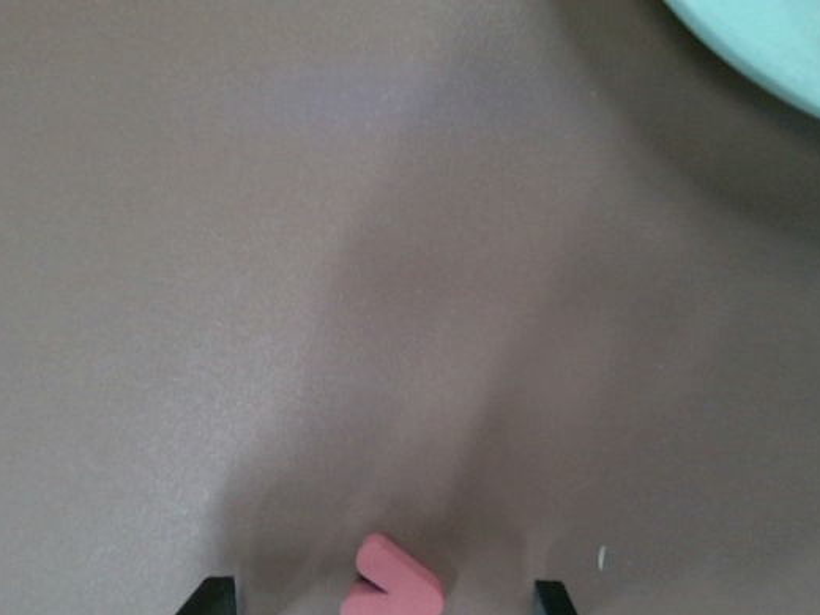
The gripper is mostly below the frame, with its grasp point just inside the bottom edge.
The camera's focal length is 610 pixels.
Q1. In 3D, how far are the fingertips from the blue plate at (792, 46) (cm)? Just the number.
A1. 16.6

